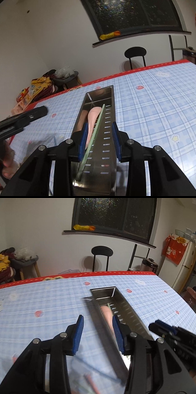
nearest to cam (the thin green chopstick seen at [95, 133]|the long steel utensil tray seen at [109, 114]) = thin green chopstick
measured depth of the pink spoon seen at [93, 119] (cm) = 23.9
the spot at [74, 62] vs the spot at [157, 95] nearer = spot at [157, 95]
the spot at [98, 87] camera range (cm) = 40.8
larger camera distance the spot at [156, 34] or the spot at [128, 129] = spot at [156, 34]
